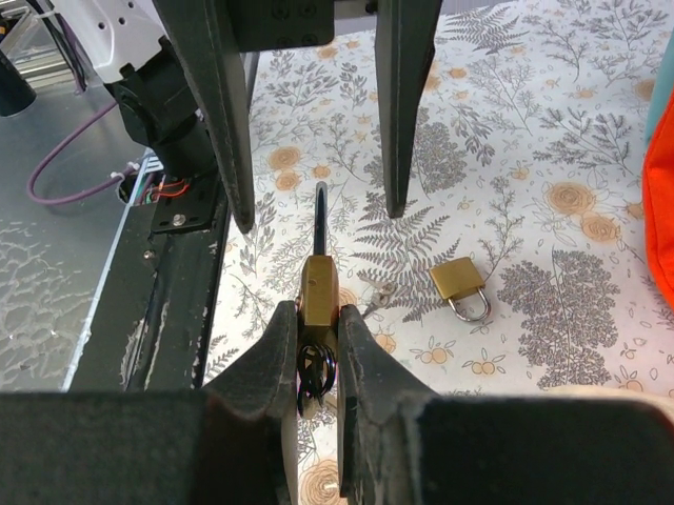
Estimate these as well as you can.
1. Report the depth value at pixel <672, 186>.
12.9 in
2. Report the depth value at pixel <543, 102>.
20.0 in
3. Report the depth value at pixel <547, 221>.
16.3 in
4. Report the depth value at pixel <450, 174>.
18.5 in
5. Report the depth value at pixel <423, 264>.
16.1 in
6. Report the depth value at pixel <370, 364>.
3.7 in
